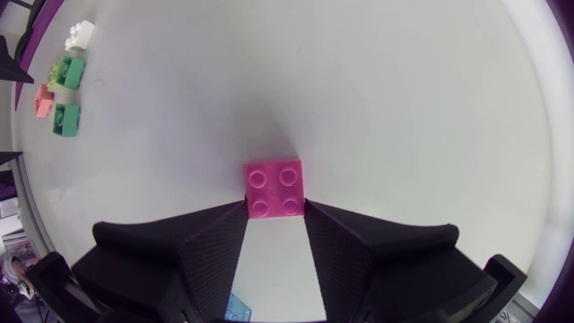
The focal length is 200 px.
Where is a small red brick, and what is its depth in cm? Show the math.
Pixel: (274, 183)
Edges: (271, 160), (276, 217)
Span in pixels = √((276 - 271)² + (217 - 160)²) = 57 px
Real span ≈ 3.4 cm
Depth = focal length × real span / span in pixels = 200 × 3.4 / 57 = 11.9 cm
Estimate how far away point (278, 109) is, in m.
0.123
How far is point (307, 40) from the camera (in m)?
0.120
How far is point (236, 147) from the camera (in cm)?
12.5
